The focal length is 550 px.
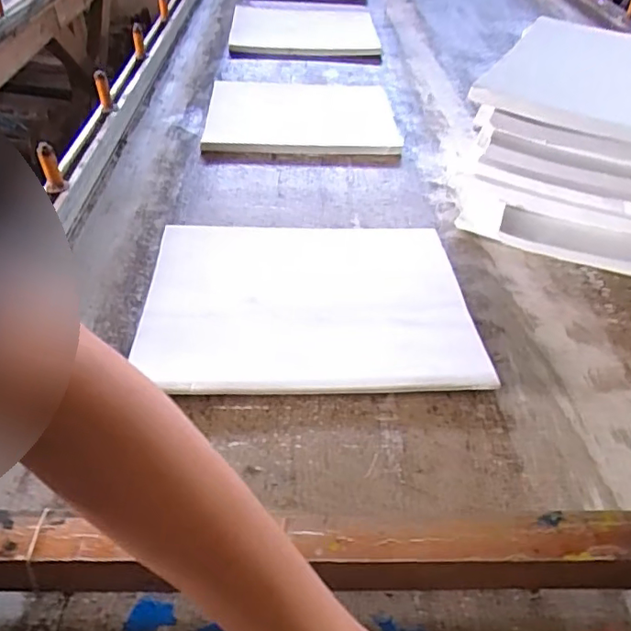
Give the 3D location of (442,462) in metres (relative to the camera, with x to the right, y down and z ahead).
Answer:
(0.085, 0.099, 0.366)

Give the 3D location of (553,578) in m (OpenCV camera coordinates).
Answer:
(0.123, 0.136, 0.282)

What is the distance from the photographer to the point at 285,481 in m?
0.35

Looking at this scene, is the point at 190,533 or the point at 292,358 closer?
the point at 190,533

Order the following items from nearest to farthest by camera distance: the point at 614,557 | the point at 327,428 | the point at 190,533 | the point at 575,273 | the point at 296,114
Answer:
the point at 190,533, the point at 614,557, the point at 327,428, the point at 575,273, the point at 296,114

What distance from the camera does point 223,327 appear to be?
444 millimetres

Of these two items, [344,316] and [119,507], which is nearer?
[119,507]

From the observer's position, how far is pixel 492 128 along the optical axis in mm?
442

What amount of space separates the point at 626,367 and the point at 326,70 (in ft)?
2.22

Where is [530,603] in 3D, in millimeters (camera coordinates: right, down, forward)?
(119, 160, 302)

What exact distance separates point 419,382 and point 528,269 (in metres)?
0.20

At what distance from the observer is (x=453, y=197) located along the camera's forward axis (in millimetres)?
609

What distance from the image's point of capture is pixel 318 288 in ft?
1.58

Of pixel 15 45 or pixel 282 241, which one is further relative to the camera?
pixel 15 45

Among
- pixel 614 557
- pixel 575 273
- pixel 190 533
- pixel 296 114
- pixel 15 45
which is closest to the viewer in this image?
pixel 190 533

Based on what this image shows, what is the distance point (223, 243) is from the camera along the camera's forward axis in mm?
522

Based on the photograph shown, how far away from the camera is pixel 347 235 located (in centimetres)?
54.7

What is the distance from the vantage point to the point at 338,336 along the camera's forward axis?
17.21 inches

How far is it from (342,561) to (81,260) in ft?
1.27

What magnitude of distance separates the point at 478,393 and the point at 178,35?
93.7 cm

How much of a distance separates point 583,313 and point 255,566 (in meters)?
0.38

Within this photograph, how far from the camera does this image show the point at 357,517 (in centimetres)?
28.6

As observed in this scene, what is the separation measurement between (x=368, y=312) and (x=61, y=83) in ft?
5.65
